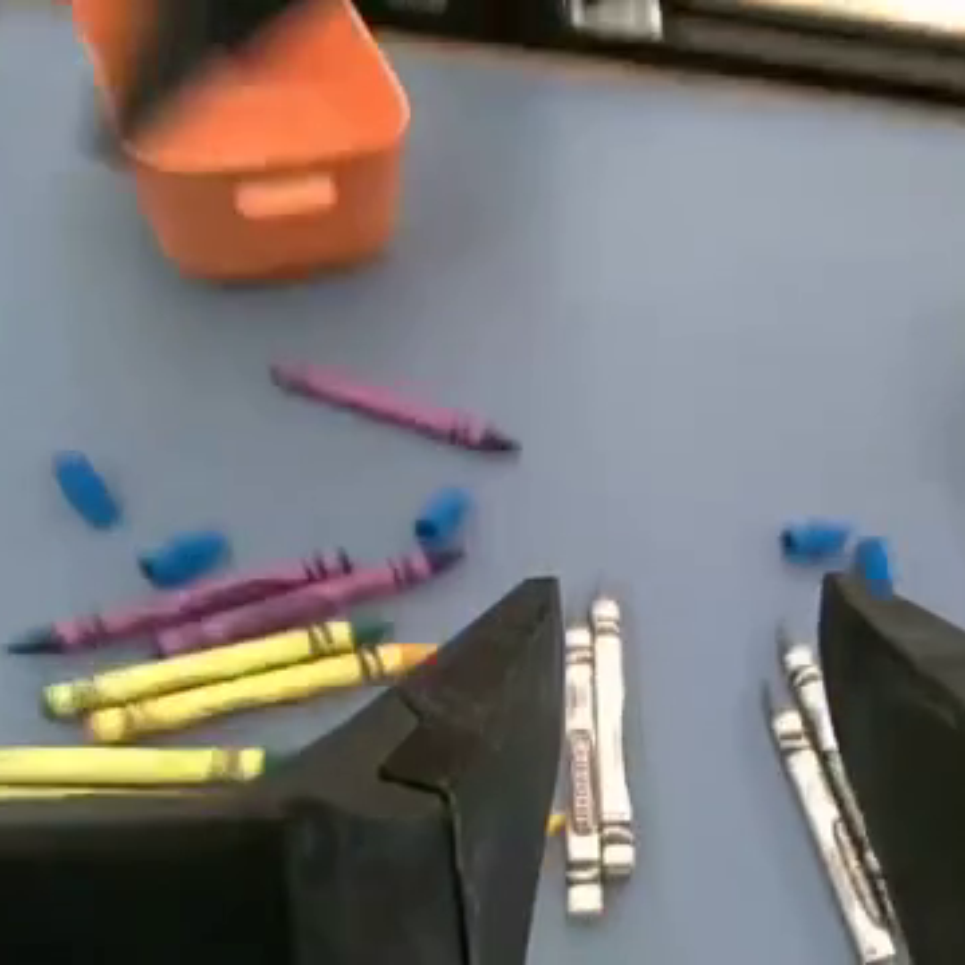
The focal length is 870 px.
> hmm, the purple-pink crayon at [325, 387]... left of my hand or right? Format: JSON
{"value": "left"}
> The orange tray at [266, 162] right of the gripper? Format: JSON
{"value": false}
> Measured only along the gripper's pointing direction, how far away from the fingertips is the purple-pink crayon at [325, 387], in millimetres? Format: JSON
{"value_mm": 204}
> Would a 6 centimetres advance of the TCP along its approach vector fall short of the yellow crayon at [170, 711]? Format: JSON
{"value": true}
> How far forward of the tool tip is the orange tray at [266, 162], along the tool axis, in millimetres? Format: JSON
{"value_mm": 216}
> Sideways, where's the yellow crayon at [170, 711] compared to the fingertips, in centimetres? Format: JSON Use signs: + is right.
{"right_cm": -12.8}
